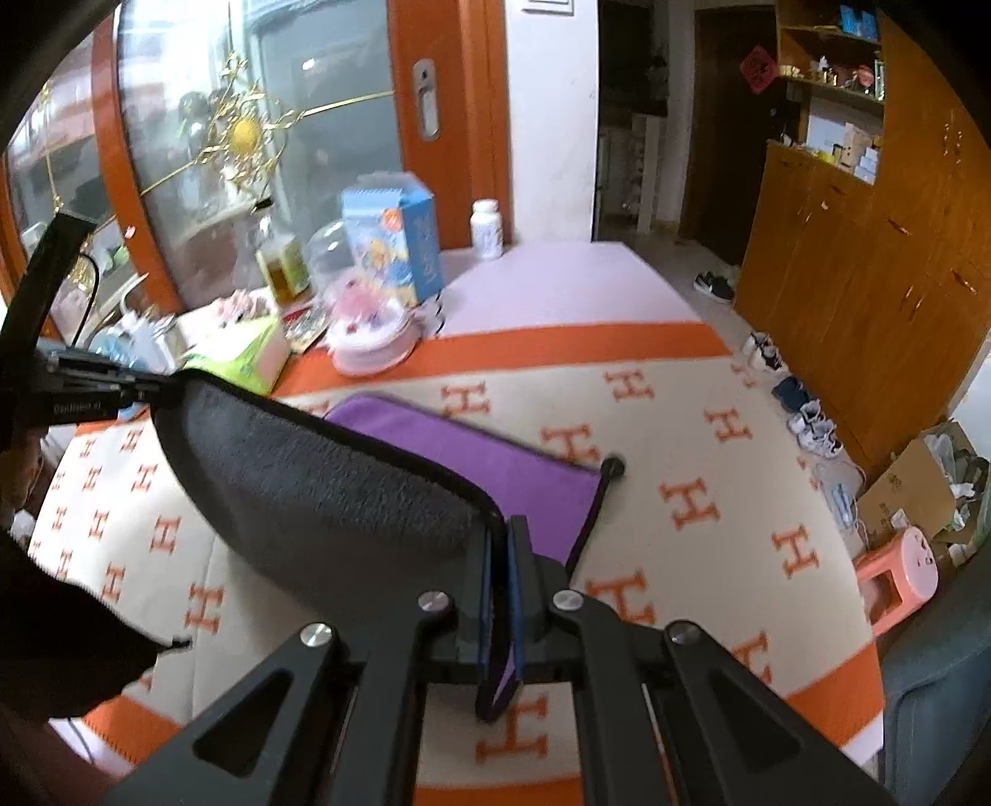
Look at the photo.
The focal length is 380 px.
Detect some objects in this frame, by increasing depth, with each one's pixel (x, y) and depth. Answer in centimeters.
green tissue pack: [251, 355]; 37.3 cm
blue cardboard box: [389, 219]; 43.4 cm
white pill bottle: [485, 220]; 57.3 cm
shoe: [801, 421]; 123.8 cm
wooden cabinet: [777, 227]; 132.7 cm
shoe: [791, 392]; 135.8 cm
shoe: [767, 358]; 148.3 cm
shoe: [755, 340]; 155.6 cm
shoe: [717, 288]; 196.8 cm

